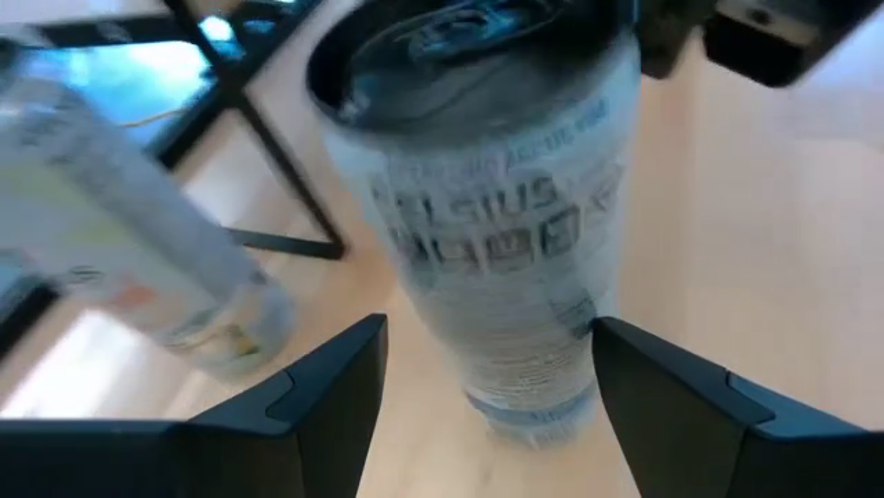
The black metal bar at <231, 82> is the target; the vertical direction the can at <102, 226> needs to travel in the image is up.
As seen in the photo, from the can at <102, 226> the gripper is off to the right.
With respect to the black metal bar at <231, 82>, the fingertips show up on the right side of the frame.
